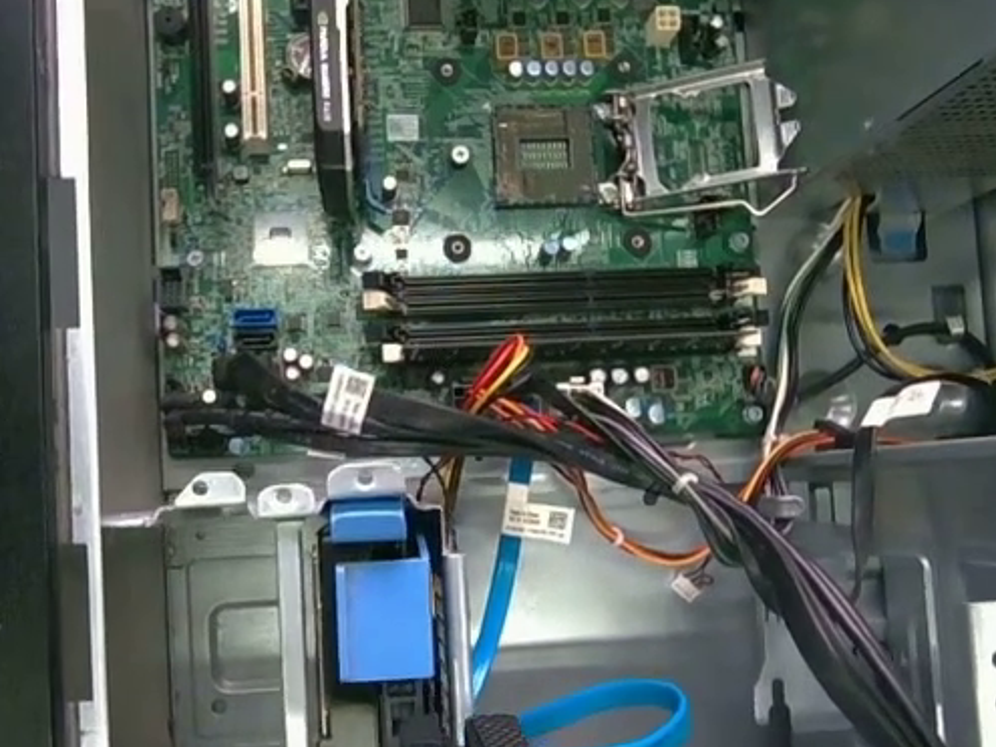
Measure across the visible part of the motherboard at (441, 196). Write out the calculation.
True size ≈ 22.8 cm
Edge pixels: (155, 196), (725, 196)
Size in the image = 725 - 155 = 570 px
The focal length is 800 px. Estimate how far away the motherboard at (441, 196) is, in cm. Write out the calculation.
Distance from the camera = focal length · true size / size in the image = 800 · 22.8 / 570 = 32.0 cm
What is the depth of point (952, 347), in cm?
34.0
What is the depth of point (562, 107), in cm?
32.7
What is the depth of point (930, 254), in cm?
34.5
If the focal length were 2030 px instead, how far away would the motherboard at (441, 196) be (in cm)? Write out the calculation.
Distance from the camera = focal length · true size / size in the image = 2030 · 22.8 / 570 = 81.2 cm
